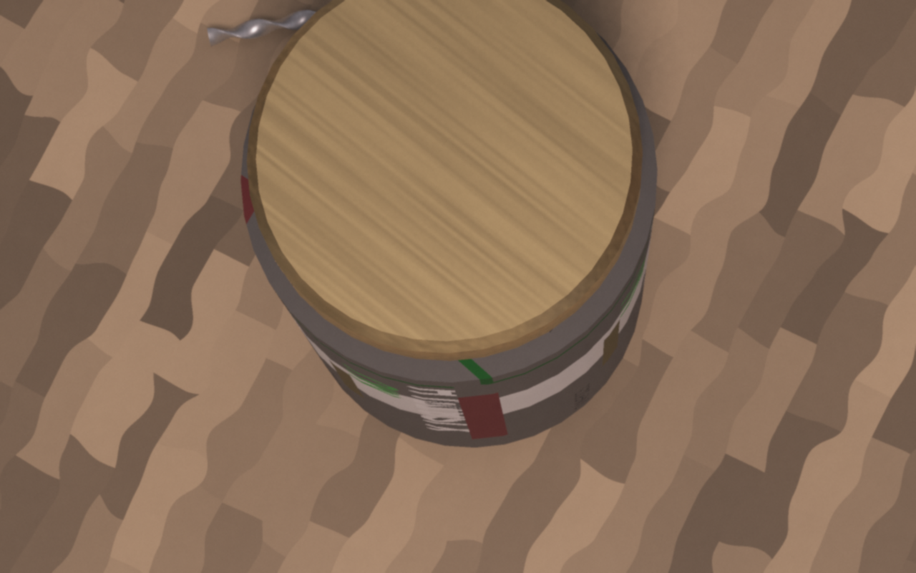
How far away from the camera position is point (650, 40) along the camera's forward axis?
696 mm

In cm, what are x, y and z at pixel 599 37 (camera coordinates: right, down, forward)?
(2.7, -4.8, 54.4)

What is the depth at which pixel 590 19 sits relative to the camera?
697mm

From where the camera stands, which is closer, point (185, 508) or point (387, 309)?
point (387, 309)

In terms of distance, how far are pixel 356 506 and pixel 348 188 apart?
0.519 feet

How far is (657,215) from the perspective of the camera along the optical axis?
2.260ft

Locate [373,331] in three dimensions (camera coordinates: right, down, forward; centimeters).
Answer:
(-1.6, 0.9, 53.6)

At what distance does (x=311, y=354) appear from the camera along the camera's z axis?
68.7 centimetres

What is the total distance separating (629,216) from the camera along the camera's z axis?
538 mm

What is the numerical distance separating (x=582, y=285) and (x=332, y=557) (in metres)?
0.166

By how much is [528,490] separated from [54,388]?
118mm

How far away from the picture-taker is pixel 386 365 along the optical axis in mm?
553

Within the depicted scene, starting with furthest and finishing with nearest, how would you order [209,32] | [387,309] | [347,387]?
[209,32], [347,387], [387,309]

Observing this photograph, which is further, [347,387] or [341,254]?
[347,387]

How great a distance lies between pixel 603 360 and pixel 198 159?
0.415 ft

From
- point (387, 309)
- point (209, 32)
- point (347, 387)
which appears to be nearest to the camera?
point (387, 309)

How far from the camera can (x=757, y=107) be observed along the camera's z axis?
27.24 inches

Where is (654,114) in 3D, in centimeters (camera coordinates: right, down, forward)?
(4.8, -4.2, 69.3)

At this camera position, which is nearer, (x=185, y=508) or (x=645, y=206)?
(x=645, y=206)

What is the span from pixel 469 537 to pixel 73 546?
95mm

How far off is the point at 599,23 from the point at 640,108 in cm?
14.1

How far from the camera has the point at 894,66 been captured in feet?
2.271

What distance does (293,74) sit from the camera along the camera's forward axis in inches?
21.40
